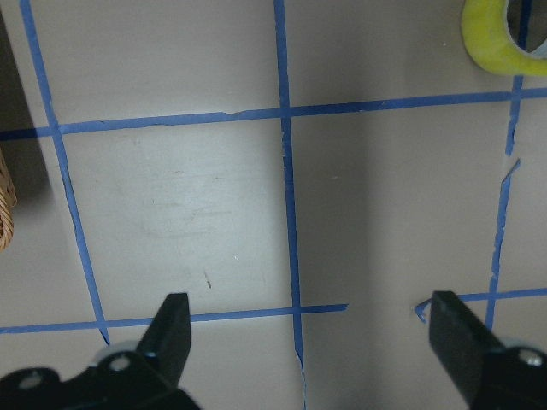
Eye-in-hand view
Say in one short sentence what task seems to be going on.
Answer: The gripper may be about to pick something up, but it isn't holding anything visible, so the task is unclear.
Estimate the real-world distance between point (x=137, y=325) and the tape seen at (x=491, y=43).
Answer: 0.487 m
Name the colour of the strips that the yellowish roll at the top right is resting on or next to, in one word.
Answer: Blue
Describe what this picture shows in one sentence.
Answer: A pale, flat surface is marked with a grid of blue tape strips, with a roll of yellowish tape at the top right, part of a woven brown object at the left edge, and black gripper fingers at the bottom.
